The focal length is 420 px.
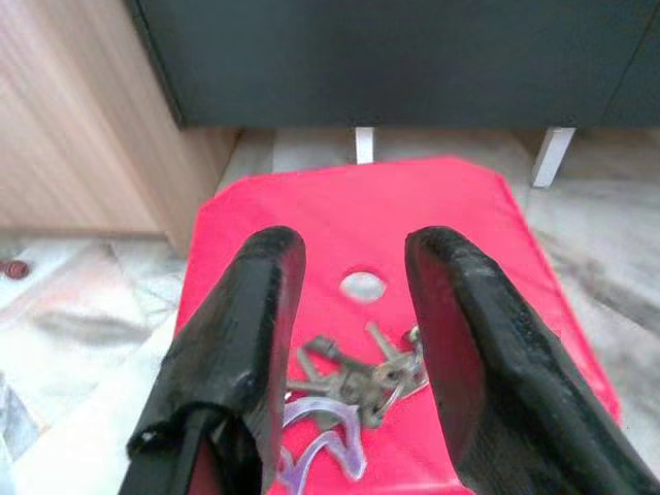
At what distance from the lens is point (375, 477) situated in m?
0.206

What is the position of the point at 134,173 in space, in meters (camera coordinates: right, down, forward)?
(-0.335, -0.118, 0.711)

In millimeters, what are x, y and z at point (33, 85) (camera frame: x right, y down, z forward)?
(-422, -225, 589)

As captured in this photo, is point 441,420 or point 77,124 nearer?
point 441,420

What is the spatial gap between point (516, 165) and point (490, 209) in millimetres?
769

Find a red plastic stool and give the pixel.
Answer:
(298,222)

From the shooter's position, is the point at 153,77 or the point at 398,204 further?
the point at 153,77

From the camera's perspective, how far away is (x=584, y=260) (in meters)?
0.828

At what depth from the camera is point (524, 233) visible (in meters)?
0.323

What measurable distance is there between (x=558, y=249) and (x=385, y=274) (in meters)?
0.698

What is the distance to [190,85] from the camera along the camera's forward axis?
2.489 ft

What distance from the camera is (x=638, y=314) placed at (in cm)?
74.7

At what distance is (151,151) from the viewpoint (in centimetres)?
74.6

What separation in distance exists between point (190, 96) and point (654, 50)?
771mm

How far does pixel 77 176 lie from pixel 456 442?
822 millimetres

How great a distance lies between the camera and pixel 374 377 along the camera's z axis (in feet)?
0.722

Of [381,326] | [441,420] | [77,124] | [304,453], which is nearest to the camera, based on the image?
[441,420]

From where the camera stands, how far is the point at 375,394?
21.8 centimetres
